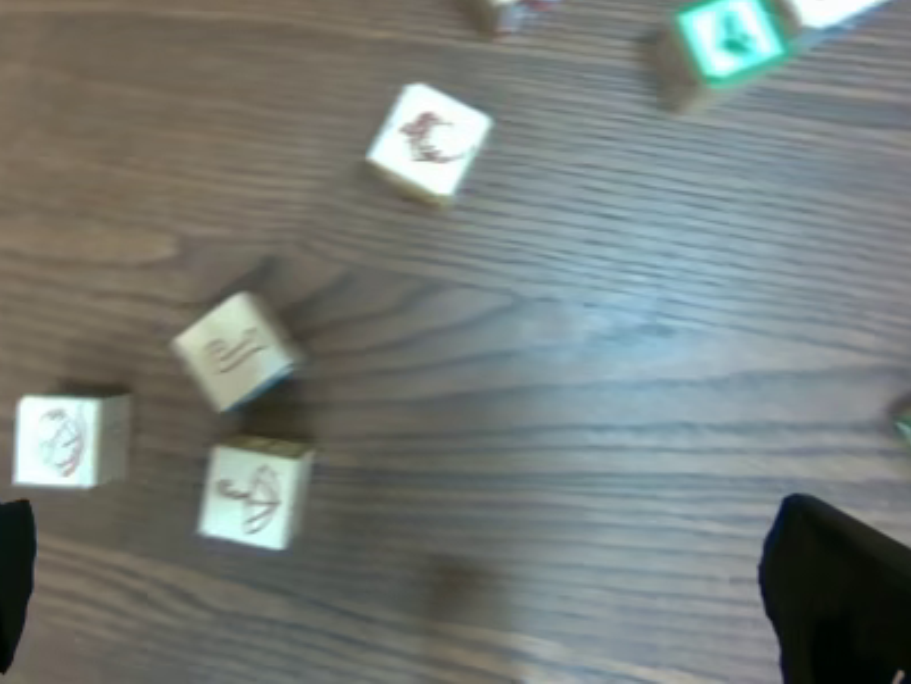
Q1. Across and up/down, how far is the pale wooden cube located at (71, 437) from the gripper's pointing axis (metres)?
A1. left by 0.10 m, down by 0.09 m

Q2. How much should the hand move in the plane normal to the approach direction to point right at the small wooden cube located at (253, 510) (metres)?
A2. left by 0.04 m, down by 0.10 m

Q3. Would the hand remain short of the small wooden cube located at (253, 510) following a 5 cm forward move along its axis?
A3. yes

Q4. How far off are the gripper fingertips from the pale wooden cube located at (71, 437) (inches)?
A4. 7 in

